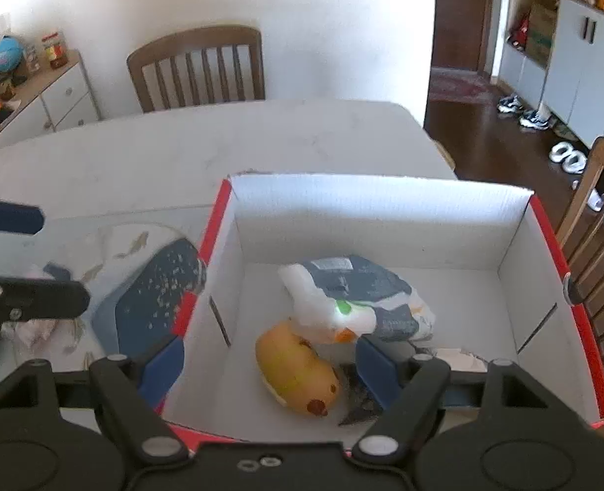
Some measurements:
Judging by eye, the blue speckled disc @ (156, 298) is 13.8 inches from the camera.
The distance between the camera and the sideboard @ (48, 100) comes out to 35.4 inches.
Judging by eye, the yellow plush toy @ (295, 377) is 9.6 inches from the camera.
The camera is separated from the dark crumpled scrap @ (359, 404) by 9.8 inches.
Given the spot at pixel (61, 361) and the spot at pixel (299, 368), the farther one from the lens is the spot at pixel (61, 361).
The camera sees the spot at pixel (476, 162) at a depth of 71.2 inches.
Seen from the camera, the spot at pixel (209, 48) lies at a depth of 41.3 inches.
